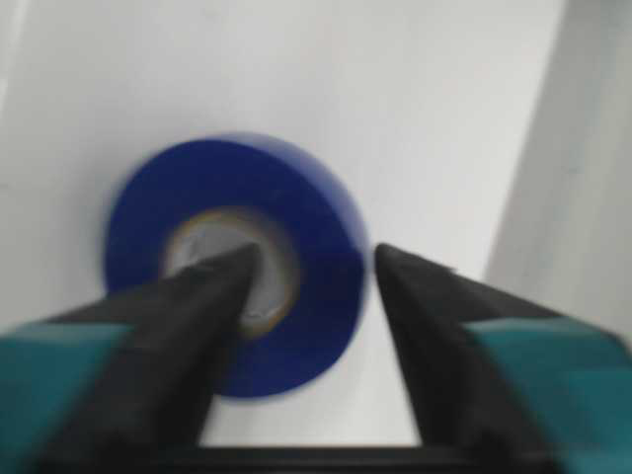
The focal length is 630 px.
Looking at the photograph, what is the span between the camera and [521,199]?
0.201 m

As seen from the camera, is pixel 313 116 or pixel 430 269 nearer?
pixel 430 269

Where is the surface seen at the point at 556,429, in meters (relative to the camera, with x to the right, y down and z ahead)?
(0.032, 0.025, 0.080)

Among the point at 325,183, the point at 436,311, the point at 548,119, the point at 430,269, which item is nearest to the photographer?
the point at 436,311

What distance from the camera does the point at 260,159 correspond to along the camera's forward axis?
17.7 cm

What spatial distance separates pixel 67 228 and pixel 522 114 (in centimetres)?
15.1

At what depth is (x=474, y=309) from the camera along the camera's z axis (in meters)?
0.109

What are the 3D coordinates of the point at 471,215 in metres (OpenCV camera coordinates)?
(0.053, -0.005, 0.201)

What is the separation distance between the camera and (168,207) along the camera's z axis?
7.08 inches

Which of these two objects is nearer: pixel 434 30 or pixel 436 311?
pixel 436 311

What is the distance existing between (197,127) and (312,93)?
39 millimetres

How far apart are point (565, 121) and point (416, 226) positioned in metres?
0.058

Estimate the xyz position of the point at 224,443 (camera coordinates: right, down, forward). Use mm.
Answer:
(-27, 70, 206)

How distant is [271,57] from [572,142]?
0.326ft

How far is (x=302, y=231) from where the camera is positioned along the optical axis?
174 mm

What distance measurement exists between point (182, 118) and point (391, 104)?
0.067 meters

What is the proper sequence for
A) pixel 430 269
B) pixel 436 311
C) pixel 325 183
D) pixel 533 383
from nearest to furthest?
pixel 533 383 < pixel 436 311 < pixel 430 269 < pixel 325 183

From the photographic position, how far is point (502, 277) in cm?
20.2

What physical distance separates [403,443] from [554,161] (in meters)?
0.103

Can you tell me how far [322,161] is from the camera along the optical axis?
20.1 cm

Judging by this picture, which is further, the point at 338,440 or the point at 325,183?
the point at 338,440

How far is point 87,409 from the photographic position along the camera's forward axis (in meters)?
0.082

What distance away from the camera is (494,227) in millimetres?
201
